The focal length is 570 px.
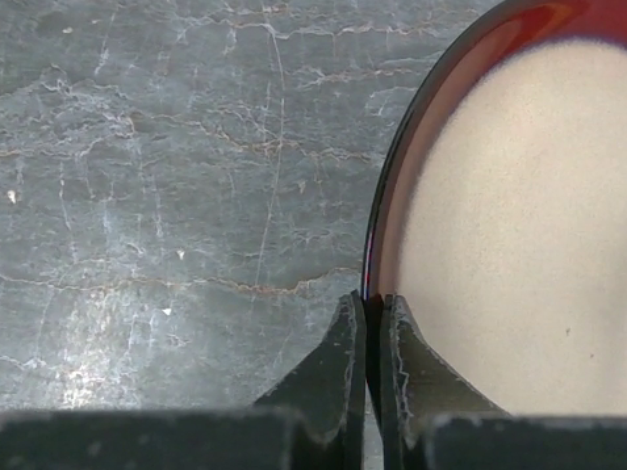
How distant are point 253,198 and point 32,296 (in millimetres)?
97

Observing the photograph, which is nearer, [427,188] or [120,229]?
[427,188]

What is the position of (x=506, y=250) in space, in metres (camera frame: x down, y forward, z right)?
(0.005, 0.166, 0.059)

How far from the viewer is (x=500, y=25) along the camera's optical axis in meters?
0.16

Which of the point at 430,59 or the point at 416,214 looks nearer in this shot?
the point at 416,214

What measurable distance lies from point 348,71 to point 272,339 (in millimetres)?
122

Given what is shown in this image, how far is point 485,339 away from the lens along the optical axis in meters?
0.16

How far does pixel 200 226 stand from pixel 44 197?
0.07 metres

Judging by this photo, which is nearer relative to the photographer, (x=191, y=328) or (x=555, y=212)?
(x=555, y=212)

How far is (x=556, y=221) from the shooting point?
0.17m

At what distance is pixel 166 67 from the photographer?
0.26 m

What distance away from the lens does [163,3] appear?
0.851ft

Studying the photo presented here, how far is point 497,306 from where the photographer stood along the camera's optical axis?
16.5 cm

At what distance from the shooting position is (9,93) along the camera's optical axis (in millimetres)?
255

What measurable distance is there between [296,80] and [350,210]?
63mm

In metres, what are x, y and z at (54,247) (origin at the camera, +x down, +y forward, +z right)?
(0.005, 0.247, -0.105)

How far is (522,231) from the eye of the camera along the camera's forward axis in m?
0.17

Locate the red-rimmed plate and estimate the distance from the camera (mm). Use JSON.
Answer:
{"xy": [577, 215], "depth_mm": 177}
